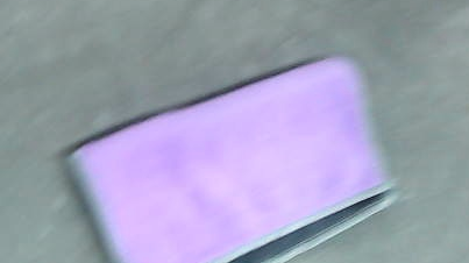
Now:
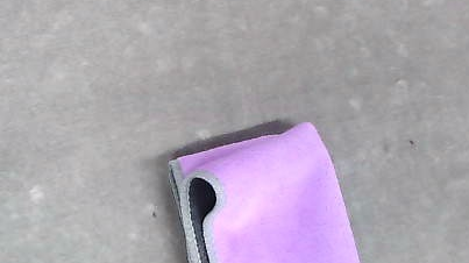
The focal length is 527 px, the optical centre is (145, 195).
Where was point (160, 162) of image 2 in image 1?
[62, 154]
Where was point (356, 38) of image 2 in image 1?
[238, 3]
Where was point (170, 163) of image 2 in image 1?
[68, 158]
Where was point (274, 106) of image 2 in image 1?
[167, 80]
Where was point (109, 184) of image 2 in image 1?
[10, 184]
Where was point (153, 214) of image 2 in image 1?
[61, 208]
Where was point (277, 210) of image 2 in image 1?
[186, 182]
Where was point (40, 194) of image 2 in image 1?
out of view
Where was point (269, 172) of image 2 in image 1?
[171, 147]
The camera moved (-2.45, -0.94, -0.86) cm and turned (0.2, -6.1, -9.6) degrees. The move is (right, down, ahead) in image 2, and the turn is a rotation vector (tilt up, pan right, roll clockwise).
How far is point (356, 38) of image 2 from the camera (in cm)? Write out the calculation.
Match in image 1: (238, 3)
Lens distortion: small
Without the rotation = (238, 3) rotated by (-0.2, 6.1, 9.6) degrees = (329, 23)
Disparity in x = 329 − 356 = -27 px
Pixels from centre = 329 − 145 = 184 px
Depth = (focal length × move right − pixels from centre × move ahead) / disparity = (527 × (-2.45) − 184 × (-0.86)) / (-27) = (-1291.15 − (-158.24)) / (-27) = -1132.91 / (-27) = 42.0 cm
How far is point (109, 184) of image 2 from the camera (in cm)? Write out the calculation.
Match in image 1: (10, 184)
Lens distortion: small
Without the rotation = (10, 184) rotated by (-0.2, 6.1, 9.6) degrees = (72, 169)
Disparity in x = 72 − 109 = -37 px
Pixels from centre = 72 − 145 = -73 px
Depth = (focal length × move right − pixels from centre × move ahead) / disparity = (527 × (-2.45) − (-73) × (-0.86)) / (-37) = (-1291.15 − 62.78) / (-37) = -1353.93 / (-37) = 36.6 cm
